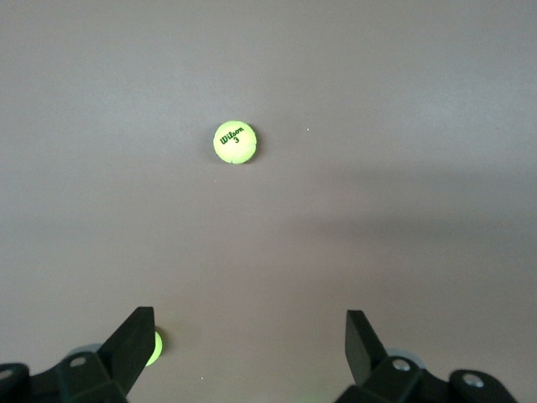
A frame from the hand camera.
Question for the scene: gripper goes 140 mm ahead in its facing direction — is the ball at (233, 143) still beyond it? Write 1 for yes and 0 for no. 1
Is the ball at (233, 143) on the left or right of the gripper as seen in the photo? left
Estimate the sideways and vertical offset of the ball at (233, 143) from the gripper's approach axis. 48 mm left / 127 mm up
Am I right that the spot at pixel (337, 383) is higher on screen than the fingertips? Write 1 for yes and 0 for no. 0
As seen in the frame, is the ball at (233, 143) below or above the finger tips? above
